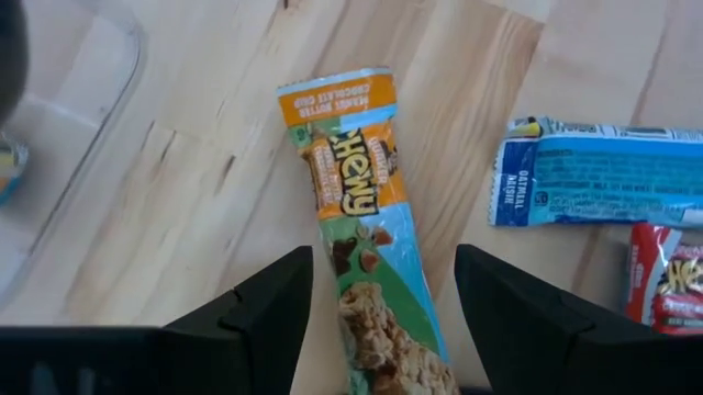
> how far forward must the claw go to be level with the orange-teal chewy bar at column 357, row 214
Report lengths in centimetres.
1.7
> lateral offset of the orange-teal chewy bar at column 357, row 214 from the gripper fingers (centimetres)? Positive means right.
-0.9
